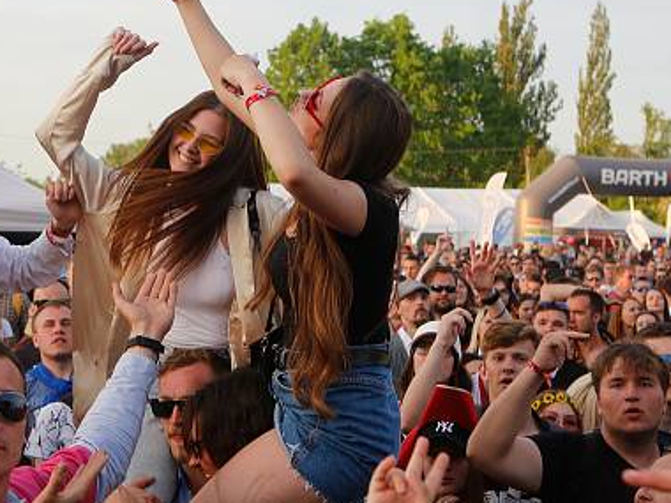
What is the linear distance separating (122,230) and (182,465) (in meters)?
0.73

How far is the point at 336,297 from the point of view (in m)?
3.78

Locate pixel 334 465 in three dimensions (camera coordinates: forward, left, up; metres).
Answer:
(3.80, 0.00, -0.55)

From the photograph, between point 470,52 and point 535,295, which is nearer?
point 535,295

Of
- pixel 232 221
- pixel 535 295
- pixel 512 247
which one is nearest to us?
pixel 232 221

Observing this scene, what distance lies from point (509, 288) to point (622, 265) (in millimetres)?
9696

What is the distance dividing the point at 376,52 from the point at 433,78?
300cm

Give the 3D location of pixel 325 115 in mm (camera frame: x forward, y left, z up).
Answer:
(4024, 27, 368)

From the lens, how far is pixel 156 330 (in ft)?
12.4

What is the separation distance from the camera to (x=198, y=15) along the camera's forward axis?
4.11 meters

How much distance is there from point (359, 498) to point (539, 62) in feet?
255

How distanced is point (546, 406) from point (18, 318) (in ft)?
26.3

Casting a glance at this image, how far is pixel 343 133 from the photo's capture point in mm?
3964

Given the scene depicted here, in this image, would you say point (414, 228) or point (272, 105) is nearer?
point (272, 105)

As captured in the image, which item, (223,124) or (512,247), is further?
(512,247)

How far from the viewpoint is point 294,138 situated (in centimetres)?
366

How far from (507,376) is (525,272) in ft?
34.2

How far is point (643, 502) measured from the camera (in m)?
4.63

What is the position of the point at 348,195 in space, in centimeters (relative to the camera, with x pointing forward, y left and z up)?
(373, -3, 14)

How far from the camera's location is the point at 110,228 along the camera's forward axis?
178 inches

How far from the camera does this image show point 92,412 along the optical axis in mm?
3623

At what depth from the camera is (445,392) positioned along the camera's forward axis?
5070 mm

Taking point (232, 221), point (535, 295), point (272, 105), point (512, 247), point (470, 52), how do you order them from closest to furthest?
1. point (272, 105)
2. point (232, 221)
3. point (535, 295)
4. point (512, 247)
5. point (470, 52)
